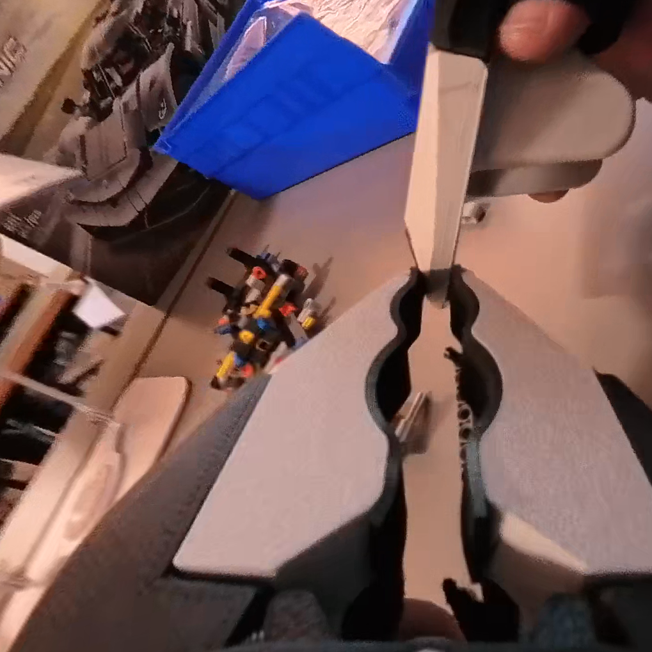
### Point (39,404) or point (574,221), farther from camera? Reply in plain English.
When point (39,404) and point (574,221) are compared by camera distance, the farther is point (39,404).

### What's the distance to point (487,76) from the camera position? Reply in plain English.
Seen from the camera, point (487,76) lies at a depth of 5.2 in.

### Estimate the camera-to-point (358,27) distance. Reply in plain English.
The camera is separated from point (358,27) by 15.8 in.

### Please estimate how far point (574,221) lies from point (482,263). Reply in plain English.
The actual distance between point (574,221) and point (482,263) is close to 1.9 in.

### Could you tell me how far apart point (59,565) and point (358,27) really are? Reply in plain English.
The straight-line distance between point (59,565) and point (358,27) is 19.1 in.

